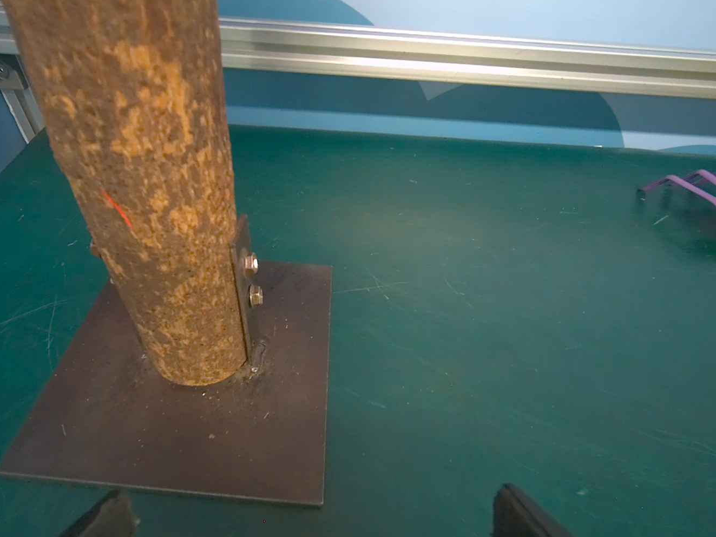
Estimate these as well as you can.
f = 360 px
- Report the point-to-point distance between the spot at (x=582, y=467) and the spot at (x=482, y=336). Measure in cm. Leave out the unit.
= 7.4
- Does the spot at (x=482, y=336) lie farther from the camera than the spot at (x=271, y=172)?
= No
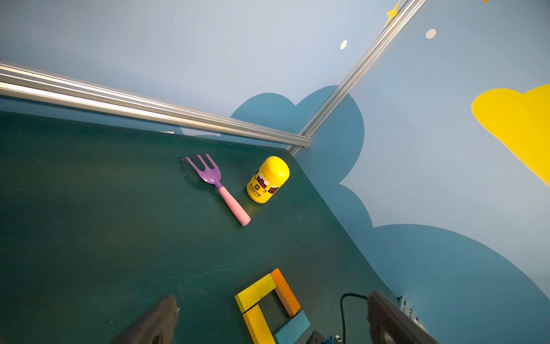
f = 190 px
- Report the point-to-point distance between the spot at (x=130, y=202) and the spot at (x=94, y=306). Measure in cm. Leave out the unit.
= 14.5
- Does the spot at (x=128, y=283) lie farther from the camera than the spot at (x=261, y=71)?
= No
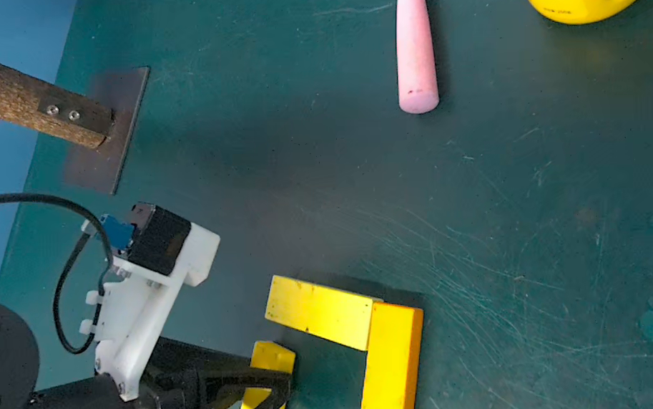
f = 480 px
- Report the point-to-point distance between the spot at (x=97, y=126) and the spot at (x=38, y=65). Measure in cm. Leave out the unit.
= 31.4
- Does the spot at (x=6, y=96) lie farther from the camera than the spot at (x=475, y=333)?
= Yes
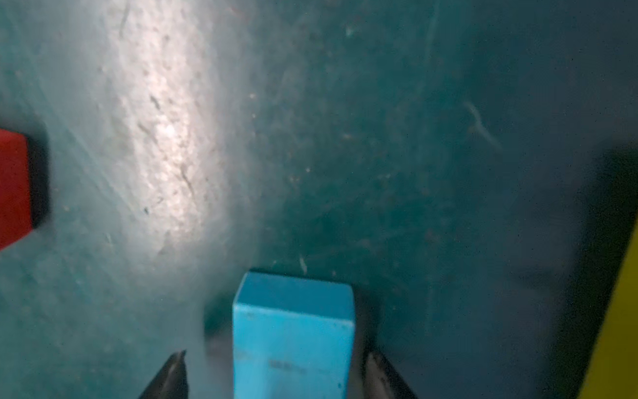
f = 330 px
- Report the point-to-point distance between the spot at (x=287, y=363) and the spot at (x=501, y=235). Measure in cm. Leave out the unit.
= 6.1
